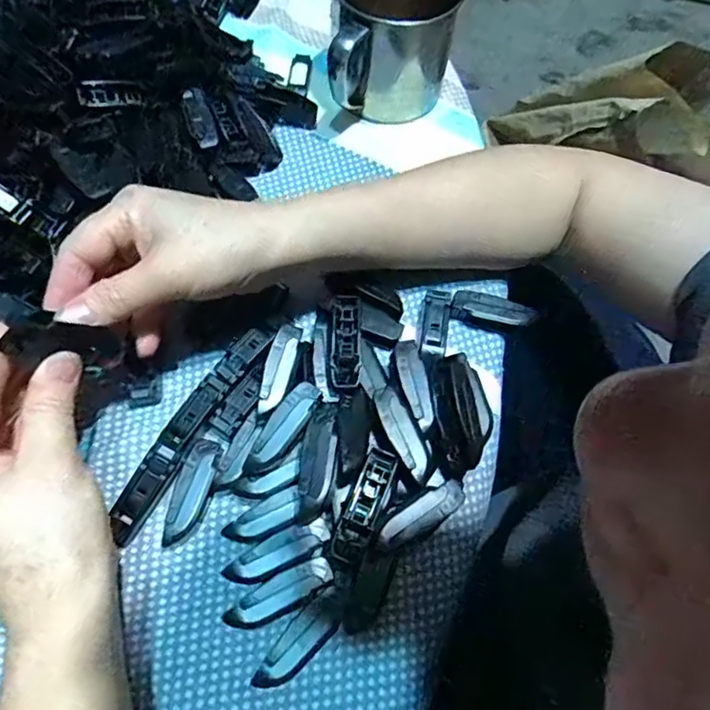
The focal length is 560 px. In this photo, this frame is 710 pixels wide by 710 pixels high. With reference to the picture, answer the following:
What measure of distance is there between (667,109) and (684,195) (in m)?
0.571

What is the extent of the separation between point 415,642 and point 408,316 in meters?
0.181

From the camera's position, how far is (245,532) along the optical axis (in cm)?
29.5

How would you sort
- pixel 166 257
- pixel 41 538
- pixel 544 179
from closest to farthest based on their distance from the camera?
pixel 41 538
pixel 166 257
pixel 544 179

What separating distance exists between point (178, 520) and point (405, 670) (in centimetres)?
13.5

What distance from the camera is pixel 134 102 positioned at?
36.2 cm

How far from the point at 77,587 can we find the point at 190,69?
0.327m

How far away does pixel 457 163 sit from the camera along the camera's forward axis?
329 millimetres

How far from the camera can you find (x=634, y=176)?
0.322m

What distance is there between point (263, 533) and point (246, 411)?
0.212 feet

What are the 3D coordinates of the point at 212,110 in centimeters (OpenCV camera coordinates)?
(-9.9, -17.0, 37.9)

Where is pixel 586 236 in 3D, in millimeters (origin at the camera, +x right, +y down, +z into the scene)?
(139, -72, 327)

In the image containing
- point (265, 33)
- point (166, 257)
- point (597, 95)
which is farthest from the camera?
point (597, 95)

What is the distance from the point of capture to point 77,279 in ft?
0.873

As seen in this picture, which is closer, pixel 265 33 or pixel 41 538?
pixel 41 538

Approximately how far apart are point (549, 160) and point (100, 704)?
0.351 metres

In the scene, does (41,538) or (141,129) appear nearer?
(41,538)

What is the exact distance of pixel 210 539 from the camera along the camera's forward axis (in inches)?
12.10

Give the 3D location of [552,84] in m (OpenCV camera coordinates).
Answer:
(0.612, -0.839, 1.651)

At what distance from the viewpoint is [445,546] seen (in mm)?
310

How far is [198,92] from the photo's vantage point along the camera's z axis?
37.9 cm

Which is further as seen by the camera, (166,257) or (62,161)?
(62,161)

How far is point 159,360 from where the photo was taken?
0.337 metres
